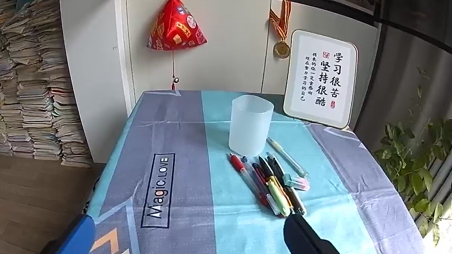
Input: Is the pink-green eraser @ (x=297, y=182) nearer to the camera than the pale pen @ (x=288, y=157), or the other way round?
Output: The pink-green eraser.
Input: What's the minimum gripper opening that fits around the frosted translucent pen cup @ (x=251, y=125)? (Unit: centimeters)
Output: 7.4 centimeters.
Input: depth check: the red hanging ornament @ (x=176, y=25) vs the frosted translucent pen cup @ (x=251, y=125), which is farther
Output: The red hanging ornament.
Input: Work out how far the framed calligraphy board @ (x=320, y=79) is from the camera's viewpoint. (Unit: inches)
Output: 19.7 inches.
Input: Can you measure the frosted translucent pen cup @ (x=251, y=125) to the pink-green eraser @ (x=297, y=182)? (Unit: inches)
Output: 4.9 inches.
